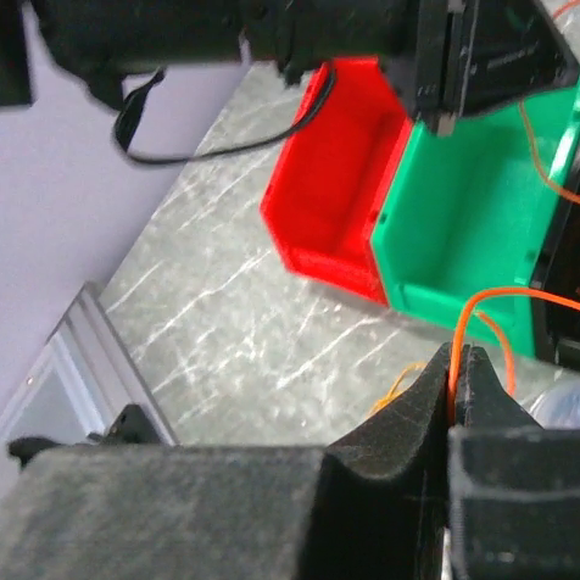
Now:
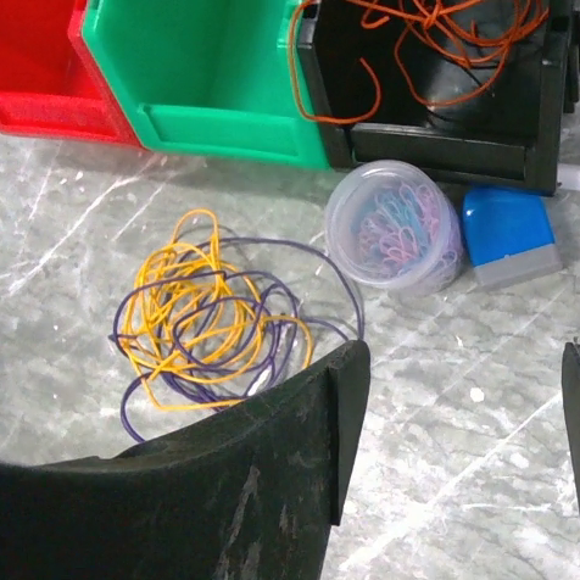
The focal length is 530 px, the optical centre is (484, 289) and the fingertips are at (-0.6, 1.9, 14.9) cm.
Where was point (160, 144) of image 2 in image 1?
[403, 310]
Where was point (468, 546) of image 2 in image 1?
out of view
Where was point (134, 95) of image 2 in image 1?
[395, 277]
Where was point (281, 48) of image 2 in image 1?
[517, 285]
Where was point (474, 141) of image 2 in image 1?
out of view
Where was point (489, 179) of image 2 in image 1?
out of view
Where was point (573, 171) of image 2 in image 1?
out of view
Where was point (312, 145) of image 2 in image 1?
[525, 344]
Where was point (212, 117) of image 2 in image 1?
[449, 304]
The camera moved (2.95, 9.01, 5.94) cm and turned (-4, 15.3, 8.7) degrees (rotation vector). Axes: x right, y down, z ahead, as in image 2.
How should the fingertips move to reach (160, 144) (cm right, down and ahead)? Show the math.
Same point in image 1: (403, 310)
Lens distortion: small
Without the rotation = (403, 310) rotated by (4, -15.3, -8.7) degrees = (251, 297)
Parallax in y = 297 - 144 = 153 px
Pixels from centre = 297 - 289 = 8 px
Depth = (focal length · move down - pixels from centre · move ahead) / parallax = (530 · 9.01 - 8 · 5.94) / 153 = (4775.3 - 47.52) / 153 = 4727.78 / 153 = 30.9 cm
Right of the camera ≈ -19.1 cm
Down from the camera ≈ -8.6 cm
From the fingertips = (right, down, depth) - fingertips = (-19.1, -8.6, 30.9) - (-0.6, 1.9, 14.9) = (-18.5, -10.5, 16.0) cm
Between the fingers? no
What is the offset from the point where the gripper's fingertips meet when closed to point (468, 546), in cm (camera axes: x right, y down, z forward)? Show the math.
Same point in image 1: out of view, so can't triangulate
Depth by eye ≈ 27.2 cm
Right of the camera = (x - centre x) · depth / focal length = (468 - 484) · 27.2 / 530 = -0.8 cm
Down from the camera = (y - centre y) · depth / focal length = (546 - 289) · 27.2 / 530 = 13.2 cm
From the fingertips = (right, down, depth) - fingertips = (-0.8, 13.2, 27.2) - (-0.6, 1.9, 14.9) = (-0.2, 11.3, 12.3) cm
Between the fingers? no
